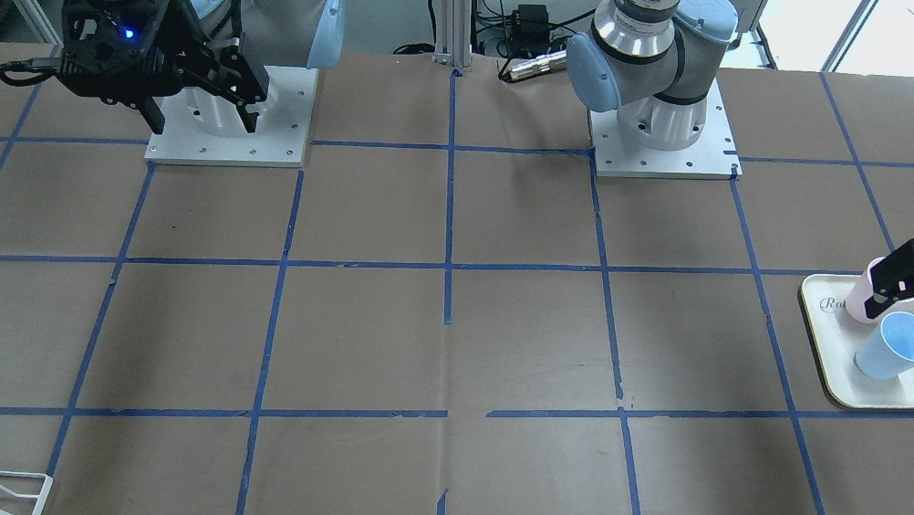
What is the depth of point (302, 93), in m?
1.120
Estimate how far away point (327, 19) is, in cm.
90.9
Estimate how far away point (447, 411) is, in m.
0.856
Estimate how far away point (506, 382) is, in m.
0.881
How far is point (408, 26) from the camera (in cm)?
228.9
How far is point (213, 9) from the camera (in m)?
0.894
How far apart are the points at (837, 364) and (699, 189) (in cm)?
36.2
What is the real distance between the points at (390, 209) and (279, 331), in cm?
26.5
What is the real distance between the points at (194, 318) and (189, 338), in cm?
3.1
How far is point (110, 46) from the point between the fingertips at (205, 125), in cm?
17.3
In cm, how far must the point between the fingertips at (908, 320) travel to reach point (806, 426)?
24.8
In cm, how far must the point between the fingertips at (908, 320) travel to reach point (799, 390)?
25.3
